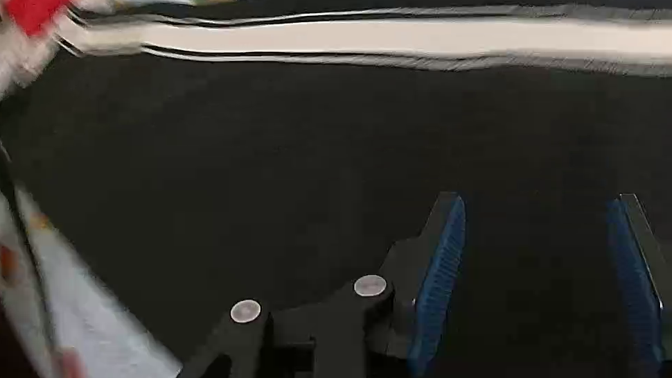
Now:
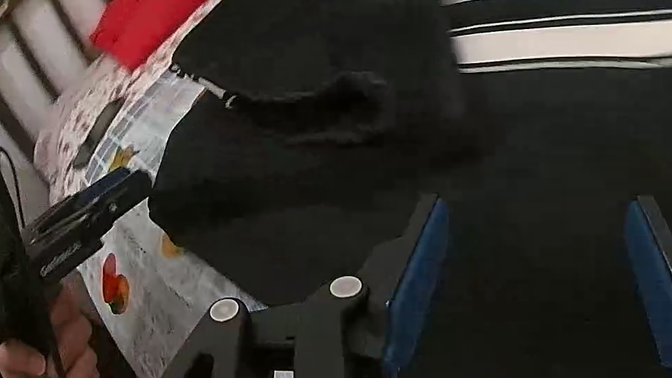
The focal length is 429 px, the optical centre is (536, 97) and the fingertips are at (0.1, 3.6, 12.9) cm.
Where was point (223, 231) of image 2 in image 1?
[89, 208]
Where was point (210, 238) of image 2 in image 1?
[75, 214]
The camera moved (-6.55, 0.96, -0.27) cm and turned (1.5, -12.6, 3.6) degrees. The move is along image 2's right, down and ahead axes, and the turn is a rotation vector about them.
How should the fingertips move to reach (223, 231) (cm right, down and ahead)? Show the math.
Same point in image 1: (89, 208)
Lens distortion: too large to triangulate
Estimated depth ≈ 20.8 cm
Right of the camera ≈ -19.9 cm
Down from the camera ≈ 8.5 cm
From the fingertips = (right, down, depth) − fingertips = (-19.9, 8.5, 20.8) − (0.1, 3.6, 12.9) = (-20.0, 4.9, 7.9) cm
Would closing now pinch that exact spot? no
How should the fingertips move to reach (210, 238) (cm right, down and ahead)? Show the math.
Same point in image 1: (75, 214)
Lens distortion: too large to triangulate
Estimated depth ≈ 20.7 cm
Right of the camera ≈ -21.2 cm
Down from the camera ≈ 9.1 cm
From the fingertips = (right, down, depth) − fingertips = (-21.2, 9.1, 20.7) − (0.1, 3.6, 12.9) = (-21.3, 5.5, 7.8) cm
Would closing now pinch that exact spot? no
